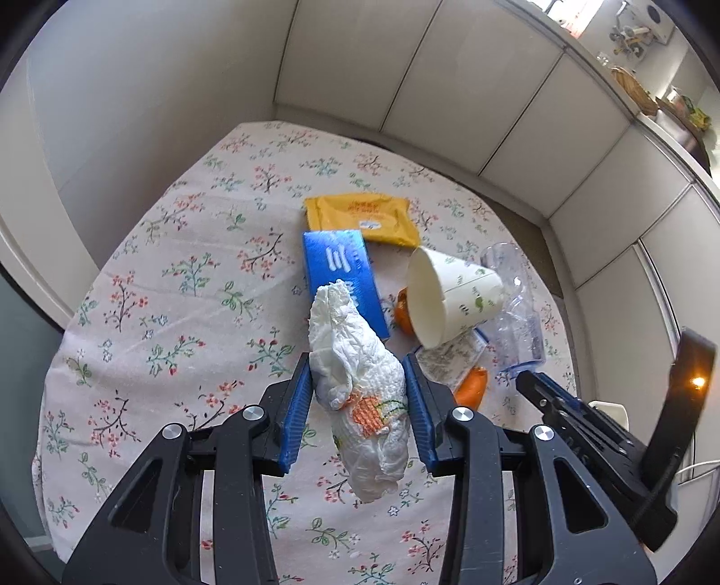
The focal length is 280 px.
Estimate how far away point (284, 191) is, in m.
0.299
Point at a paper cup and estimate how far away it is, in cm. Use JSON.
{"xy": [453, 295], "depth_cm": 21.2}
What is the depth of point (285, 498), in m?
0.158
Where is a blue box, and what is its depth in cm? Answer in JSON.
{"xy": [333, 254], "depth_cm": 23.0}
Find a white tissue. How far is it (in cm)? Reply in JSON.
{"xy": [348, 358], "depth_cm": 10.3}
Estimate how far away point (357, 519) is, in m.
0.163
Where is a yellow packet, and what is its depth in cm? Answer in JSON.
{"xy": [381, 216], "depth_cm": 30.3}
